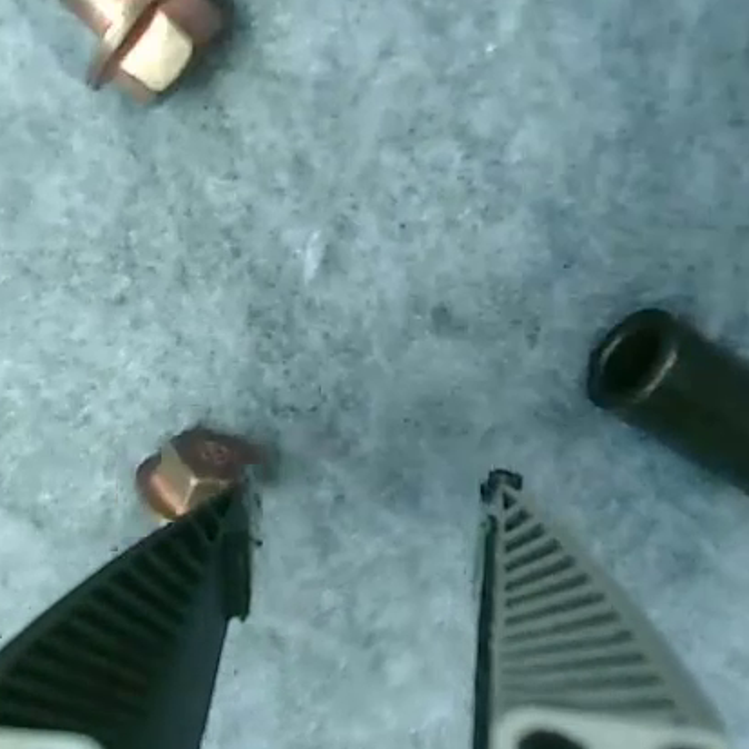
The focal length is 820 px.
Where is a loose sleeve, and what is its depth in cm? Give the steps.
Location: (704, 399)
Edge pixels: (678, 452), (737, 354)
Size in the image = √((737 - 678)² + (452 - 354)²) = 114 px
Real size ≈ 1.8 cm
Distance from the camera = focal length × real size / size in the image = 820 × 1.8 / 114 = 12.9 cm
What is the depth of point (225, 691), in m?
0.162
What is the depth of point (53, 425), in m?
0.137
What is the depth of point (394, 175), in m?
0.121
